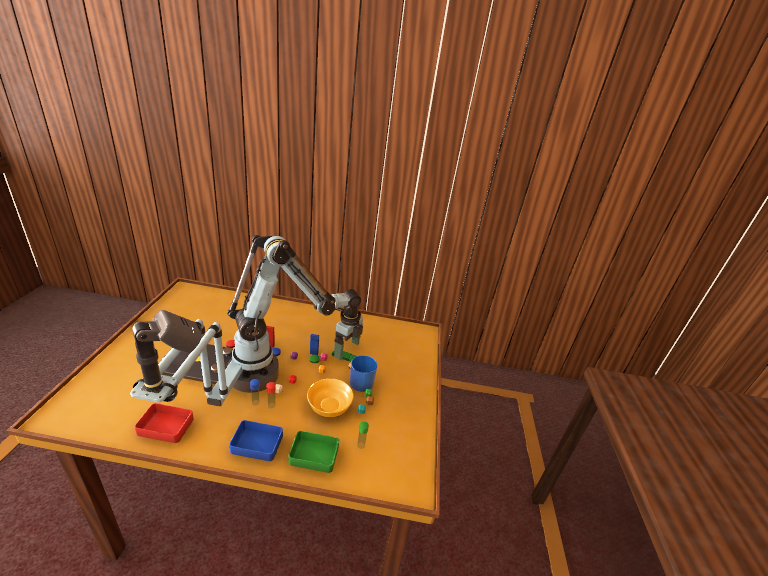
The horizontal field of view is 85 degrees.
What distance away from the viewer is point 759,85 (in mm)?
1740

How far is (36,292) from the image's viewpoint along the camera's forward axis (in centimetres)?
271.8

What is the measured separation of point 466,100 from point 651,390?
1.415m

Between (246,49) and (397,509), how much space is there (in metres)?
1.982

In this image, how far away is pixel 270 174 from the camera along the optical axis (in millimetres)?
2206

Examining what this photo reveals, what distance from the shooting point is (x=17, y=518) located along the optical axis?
1573 millimetres

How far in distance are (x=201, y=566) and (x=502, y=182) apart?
206.4 centimetres

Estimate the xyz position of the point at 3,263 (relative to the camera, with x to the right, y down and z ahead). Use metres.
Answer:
(-2.282, -0.147, 2.497)

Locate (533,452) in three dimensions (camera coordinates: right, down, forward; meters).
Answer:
(0.759, 0.835, 2.113)

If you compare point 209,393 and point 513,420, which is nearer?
point 209,393

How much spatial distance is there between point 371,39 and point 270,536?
6.930 feet

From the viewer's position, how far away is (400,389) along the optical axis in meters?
1.386

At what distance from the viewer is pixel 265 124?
207.6cm

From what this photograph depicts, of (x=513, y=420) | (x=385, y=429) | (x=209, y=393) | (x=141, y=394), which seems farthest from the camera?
(x=513, y=420)

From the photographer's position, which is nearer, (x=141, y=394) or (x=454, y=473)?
(x=141, y=394)

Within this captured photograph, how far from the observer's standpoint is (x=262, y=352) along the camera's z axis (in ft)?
4.162

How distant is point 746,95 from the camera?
1764mm

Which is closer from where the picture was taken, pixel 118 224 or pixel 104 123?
pixel 104 123

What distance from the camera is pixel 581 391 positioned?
100.84 inches

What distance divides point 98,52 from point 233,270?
1.247 meters

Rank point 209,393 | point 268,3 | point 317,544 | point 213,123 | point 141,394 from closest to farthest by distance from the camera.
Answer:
point 141,394
point 209,393
point 317,544
point 268,3
point 213,123

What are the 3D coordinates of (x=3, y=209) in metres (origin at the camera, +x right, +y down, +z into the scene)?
(-2.231, -0.460, 2.440)

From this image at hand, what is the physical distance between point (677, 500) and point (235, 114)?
7.529 ft
